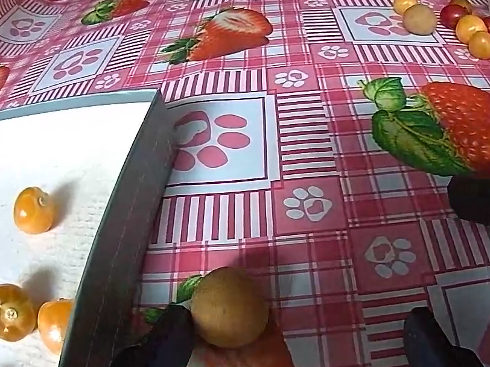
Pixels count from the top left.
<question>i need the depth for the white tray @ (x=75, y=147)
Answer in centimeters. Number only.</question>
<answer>17.2</answer>
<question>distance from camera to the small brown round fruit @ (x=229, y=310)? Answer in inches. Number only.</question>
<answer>4.2</answer>
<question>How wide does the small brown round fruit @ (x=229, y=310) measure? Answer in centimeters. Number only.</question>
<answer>2.3</answer>
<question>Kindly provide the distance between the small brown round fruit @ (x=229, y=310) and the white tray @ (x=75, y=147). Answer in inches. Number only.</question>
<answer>5.3</answer>
